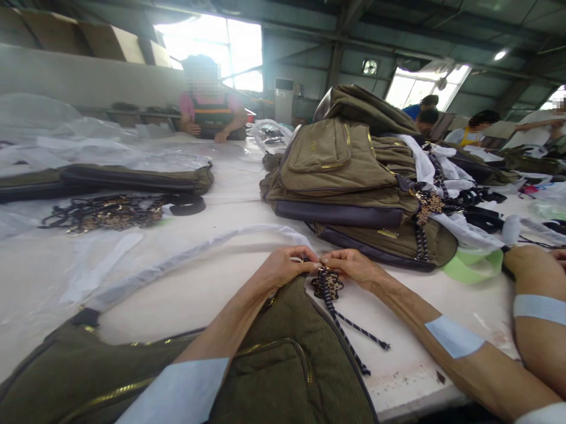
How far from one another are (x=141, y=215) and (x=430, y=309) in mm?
641

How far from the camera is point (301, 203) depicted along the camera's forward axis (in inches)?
15.10

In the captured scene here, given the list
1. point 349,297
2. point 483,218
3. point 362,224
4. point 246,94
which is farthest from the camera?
point 246,94

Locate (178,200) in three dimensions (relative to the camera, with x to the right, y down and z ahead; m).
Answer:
(-0.289, -0.046, 0.582)

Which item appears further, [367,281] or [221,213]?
[221,213]

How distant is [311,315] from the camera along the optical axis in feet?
0.794

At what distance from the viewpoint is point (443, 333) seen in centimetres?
20.9

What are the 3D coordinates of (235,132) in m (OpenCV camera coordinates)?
(-0.321, -0.746, 1.364)

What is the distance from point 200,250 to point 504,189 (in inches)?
50.93

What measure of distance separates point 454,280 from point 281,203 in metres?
0.420

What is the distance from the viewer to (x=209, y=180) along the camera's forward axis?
0.659 metres

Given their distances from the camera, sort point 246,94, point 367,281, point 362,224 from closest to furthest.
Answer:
point 367,281
point 362,224
point 246,94

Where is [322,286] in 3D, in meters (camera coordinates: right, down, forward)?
(0.067, 0.164, 0.299)

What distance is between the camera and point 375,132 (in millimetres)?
435

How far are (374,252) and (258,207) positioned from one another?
37.6 cm

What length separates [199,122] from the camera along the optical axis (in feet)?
5.010

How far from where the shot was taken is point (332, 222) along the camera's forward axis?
366 millimetres

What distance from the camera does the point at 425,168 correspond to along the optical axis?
34.3 cm

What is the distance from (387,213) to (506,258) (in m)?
0.314

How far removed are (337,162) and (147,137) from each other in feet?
4.730

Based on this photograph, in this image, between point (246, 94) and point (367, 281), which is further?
point (246, 94)

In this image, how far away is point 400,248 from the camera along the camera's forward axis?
1.131 ft

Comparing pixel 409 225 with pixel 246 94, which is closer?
pixel 409 225
